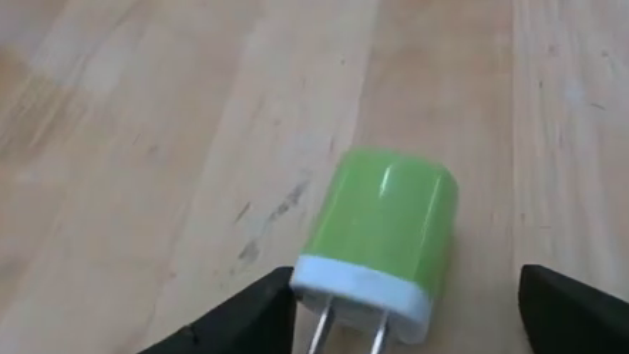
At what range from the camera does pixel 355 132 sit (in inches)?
5.52

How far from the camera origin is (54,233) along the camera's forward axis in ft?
0.487

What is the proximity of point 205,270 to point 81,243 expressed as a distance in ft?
0.140

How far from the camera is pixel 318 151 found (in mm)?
140

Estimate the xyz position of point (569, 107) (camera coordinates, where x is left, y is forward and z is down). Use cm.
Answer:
(-7.3, 12.6, -2.0)

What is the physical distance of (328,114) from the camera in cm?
14.6

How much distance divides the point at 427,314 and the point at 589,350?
29mm

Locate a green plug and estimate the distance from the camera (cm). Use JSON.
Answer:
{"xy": [377, 238], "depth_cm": 8.6}

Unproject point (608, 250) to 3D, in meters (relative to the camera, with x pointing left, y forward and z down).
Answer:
(-0.071, 0.103, 0.018)

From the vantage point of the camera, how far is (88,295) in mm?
133

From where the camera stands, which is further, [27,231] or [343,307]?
[27,231]

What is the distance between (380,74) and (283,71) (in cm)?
3.4

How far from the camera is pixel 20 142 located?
17.4 centimetres

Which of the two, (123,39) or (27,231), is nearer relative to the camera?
(27,231)

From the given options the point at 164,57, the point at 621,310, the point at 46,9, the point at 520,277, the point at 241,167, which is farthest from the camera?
the point at 46,9

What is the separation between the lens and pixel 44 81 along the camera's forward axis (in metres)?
0.189

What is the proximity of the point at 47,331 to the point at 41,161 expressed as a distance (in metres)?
0.062

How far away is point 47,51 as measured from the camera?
0.199m
